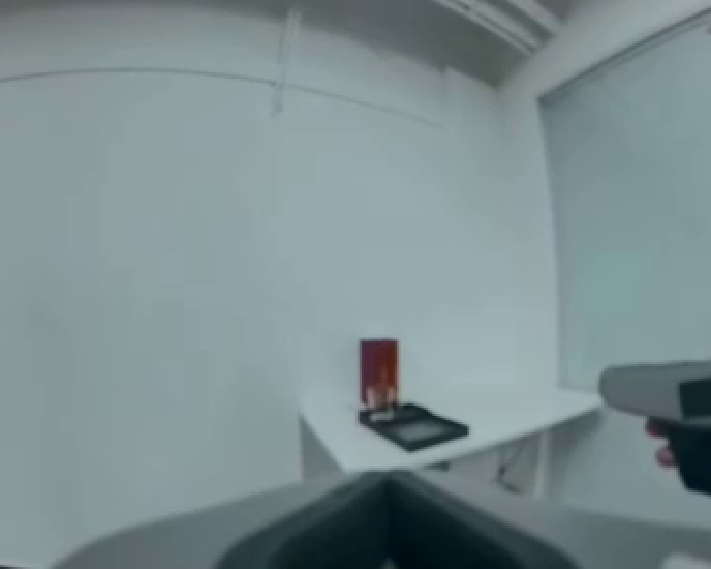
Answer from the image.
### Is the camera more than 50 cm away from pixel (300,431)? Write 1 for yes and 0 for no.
1

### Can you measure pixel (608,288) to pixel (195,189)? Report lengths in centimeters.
around 175.3 cm

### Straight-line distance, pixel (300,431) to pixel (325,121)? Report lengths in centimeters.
around 131.0 cm

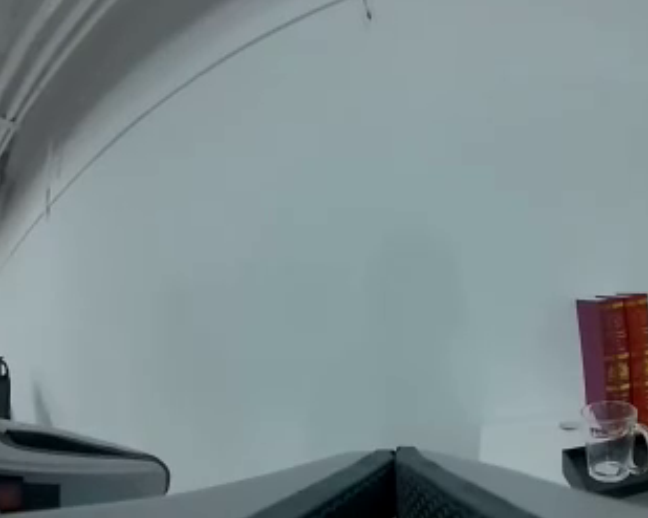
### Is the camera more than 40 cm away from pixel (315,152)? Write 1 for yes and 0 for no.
1

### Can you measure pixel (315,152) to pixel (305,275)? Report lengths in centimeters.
around 35.9 cm

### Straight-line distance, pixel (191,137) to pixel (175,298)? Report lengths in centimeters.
around 61.1 cm

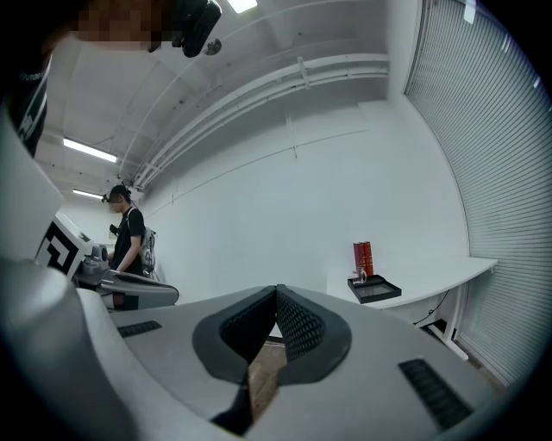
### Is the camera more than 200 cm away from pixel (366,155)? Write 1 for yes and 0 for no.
0

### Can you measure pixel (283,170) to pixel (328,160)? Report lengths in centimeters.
around 47.2 cm

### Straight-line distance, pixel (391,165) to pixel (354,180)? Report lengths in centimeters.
around 41.7 cm

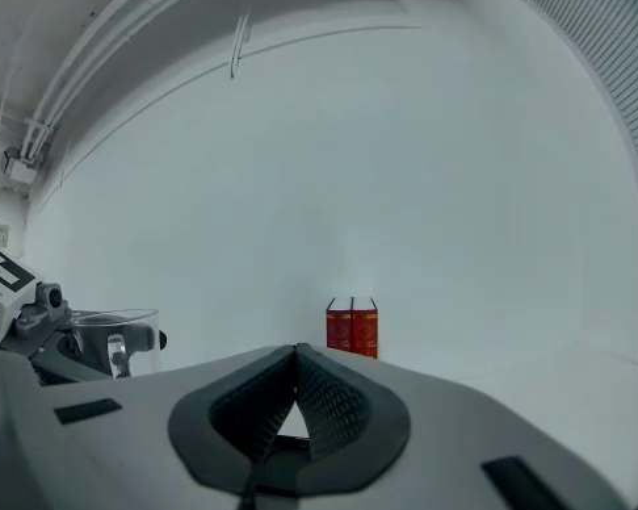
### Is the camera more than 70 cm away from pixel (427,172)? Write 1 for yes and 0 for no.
0

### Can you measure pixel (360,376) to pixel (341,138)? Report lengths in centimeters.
around 64.3 cm

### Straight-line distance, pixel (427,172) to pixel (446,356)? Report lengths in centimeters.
around 51.9 cm

